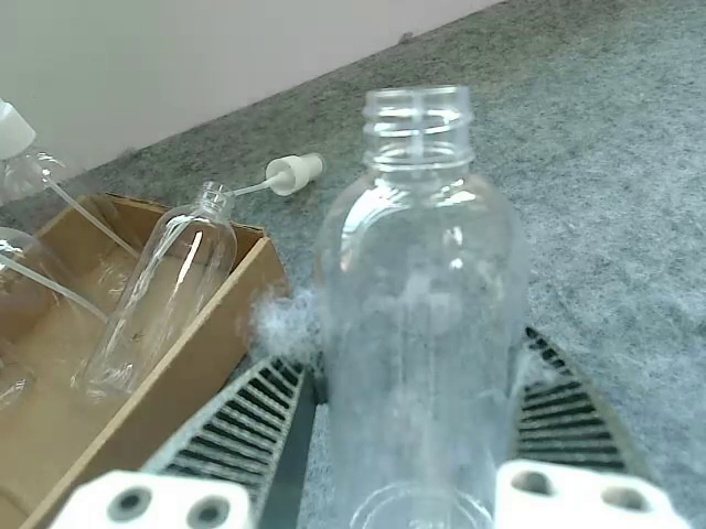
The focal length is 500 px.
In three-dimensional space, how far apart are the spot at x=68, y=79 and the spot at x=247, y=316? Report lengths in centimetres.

27 centimeters

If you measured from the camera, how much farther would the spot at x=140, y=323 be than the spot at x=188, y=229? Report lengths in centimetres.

4 centimeters

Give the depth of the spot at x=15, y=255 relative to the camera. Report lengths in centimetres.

20 centimeters

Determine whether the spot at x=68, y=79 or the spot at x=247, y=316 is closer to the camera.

the spot at x=247, y=316

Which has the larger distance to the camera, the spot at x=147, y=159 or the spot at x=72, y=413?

the spot at x=147, y=159

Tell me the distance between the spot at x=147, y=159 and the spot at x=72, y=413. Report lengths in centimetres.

23 centimeters

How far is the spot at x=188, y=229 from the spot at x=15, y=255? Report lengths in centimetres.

7 centimeters

